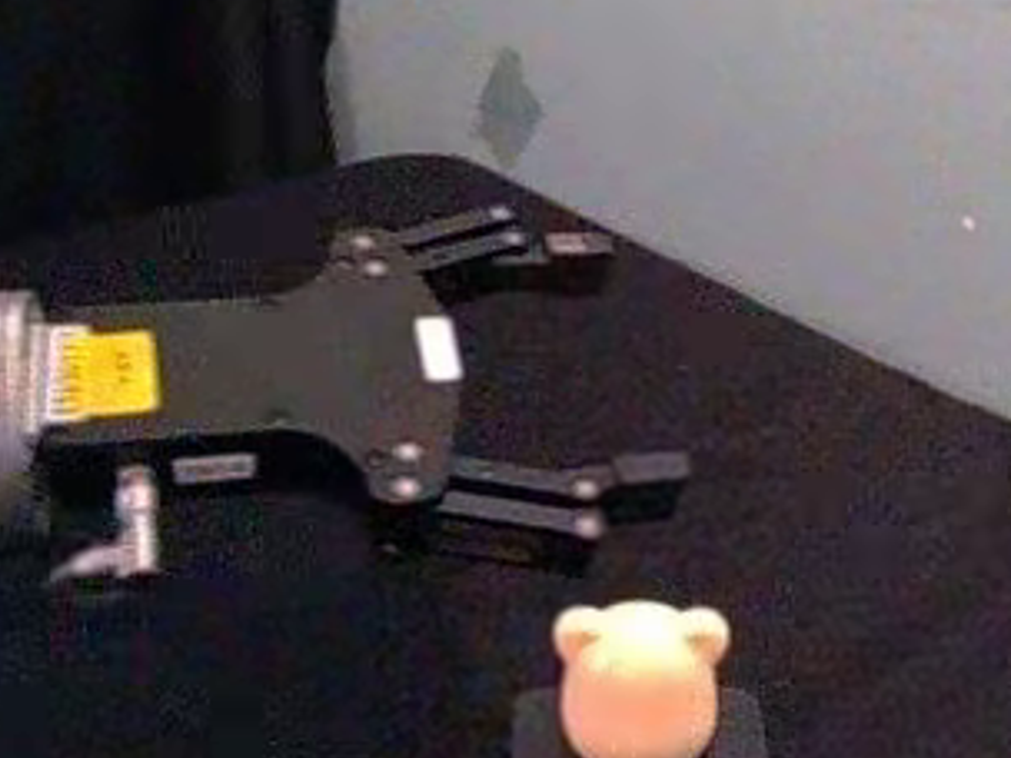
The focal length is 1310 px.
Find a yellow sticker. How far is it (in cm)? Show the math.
Pixel: (111, 370)
Opposite edges: (59, 377), (159, 371)
Size in the image = sqrt((159 - 59)^2 + (377 - 371)^2) = 100 px
Real size: about 2.2 cm
Distance = focal length * real size / size in the image = 1310 * 2.2 / 100 = 28.8 cm
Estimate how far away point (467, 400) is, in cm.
56.1
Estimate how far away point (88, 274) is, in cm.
68.1
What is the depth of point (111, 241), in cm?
71.9
